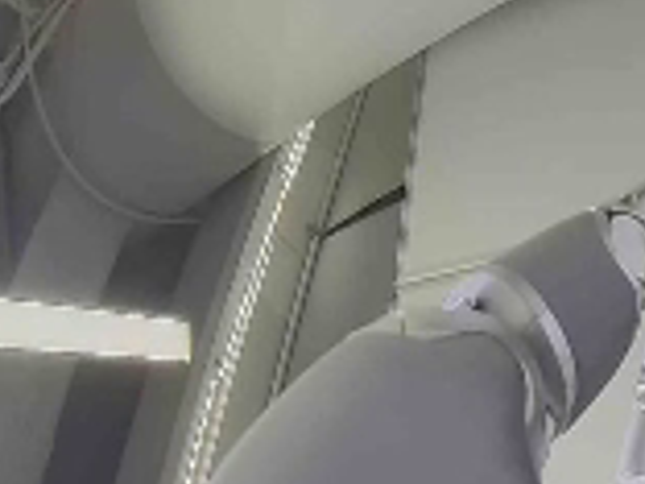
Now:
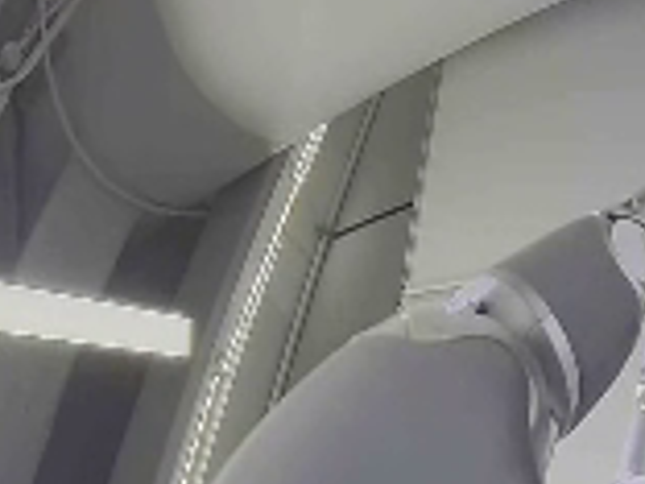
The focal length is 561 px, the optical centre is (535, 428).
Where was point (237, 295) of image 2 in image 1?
[233, 296]
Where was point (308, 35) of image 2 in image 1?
[292, 33]
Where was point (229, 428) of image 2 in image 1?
[229, 428]
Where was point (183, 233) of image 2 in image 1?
[176, 239]
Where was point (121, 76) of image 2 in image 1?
[108, 88]
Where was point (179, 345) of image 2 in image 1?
[177, 349]
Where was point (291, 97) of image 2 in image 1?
[277, 97]
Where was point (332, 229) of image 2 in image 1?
[324, 226]
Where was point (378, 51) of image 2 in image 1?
[362, 45]
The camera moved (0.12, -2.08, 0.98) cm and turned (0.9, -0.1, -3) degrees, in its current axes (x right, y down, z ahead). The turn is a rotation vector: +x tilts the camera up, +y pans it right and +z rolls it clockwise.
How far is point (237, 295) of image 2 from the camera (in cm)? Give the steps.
Same point in image 1: (233, 296)
Lens distortion: too large to triangulate
Depth by eye ≈ 160.1 cm
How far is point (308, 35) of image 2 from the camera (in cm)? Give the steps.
Same point in image 1: (292, 33)
Lens distortion: too large to triangulate
Depth by eye ≈ 129.7 cm
